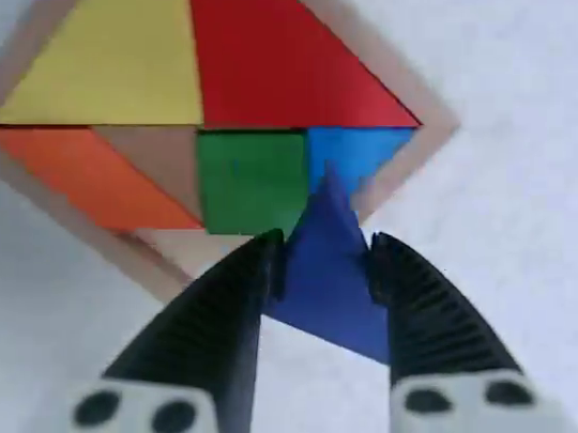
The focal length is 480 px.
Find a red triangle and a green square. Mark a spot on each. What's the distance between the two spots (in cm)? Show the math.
Red triangle: pixel (275, 68), depth: about 14.6 cm
Green square: pixel (254, 173), depth: about 15.6 cm
Gap across the image: about 3.3 cm
Depth gap = 15.6 - 14.6 = 1.0 cm
Distance = sqrt(gap across the image^2 + depth gap^2) = sqrt(3.3^2 + 1.0^2) = 3.4 cm
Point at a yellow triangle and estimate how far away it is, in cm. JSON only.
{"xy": [118, 63], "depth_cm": 14.6}
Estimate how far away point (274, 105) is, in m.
0.150
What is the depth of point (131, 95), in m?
0.149
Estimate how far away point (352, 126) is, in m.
0.152
